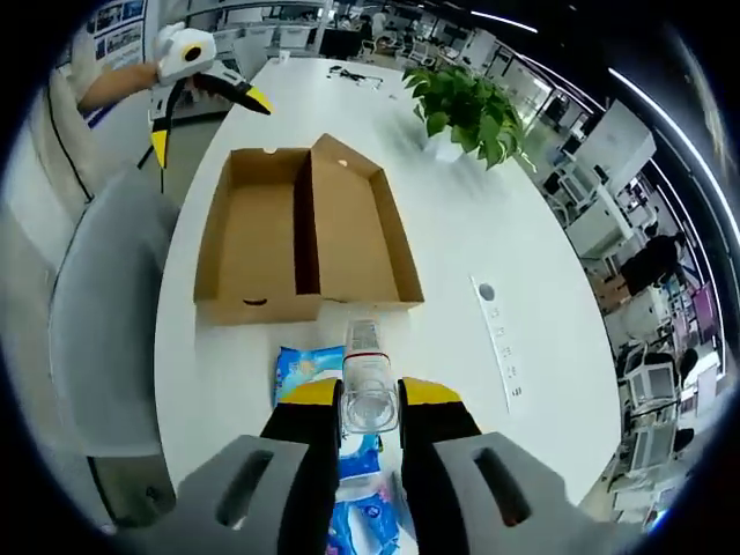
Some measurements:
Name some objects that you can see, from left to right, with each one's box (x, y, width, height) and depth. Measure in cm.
1. open brown cardboard box: [194, 134, 229, 191]; 39.8 cm
2. blue plastic packet: [273, 346, 70, 60]; 26.4 cm
3. blue plastic packet: [339, 435, 41, 46]; 23.2 cm
4. green potted plant: [404, 66, 120, 103]; 47.5 cm
5. white power strip: [469, 275, 57, 140]; 42.0 cm

